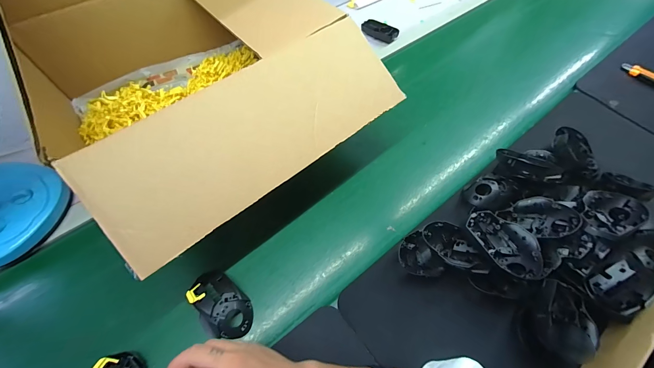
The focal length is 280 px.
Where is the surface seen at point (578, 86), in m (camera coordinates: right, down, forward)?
(0.652, -0.253, 0.725)

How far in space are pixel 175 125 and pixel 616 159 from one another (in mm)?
922

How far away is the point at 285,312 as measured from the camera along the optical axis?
0.45 metres

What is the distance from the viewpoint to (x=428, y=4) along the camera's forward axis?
37.09 inches

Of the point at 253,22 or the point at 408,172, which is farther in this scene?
the point at 408,172

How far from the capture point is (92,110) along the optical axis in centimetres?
55.6

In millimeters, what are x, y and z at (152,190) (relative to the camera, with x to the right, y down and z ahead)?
(-230, 8, 368)

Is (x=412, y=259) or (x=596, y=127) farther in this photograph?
(x=596, y=127)

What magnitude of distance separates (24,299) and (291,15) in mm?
677

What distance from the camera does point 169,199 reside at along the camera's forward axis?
0.37 metres

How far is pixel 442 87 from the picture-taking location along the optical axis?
0.73 metres

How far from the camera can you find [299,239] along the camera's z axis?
51.2 centimetres

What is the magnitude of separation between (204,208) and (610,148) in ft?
2.94

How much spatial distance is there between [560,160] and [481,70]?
0.39m

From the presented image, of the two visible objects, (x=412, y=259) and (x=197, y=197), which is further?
(x=412, y=259)

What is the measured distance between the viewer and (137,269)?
0.35 meters

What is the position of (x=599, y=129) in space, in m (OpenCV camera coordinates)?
(0.663, -0.133, 0.680)

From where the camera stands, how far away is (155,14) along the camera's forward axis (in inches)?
23.72

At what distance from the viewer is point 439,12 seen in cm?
89.8

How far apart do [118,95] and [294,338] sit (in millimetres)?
609

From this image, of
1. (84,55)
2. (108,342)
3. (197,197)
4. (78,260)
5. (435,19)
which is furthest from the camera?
(435,19)

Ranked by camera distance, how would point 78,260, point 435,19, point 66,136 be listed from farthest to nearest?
point 435,19
point 66,136
point 78,260

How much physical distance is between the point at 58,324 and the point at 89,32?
52.8cm
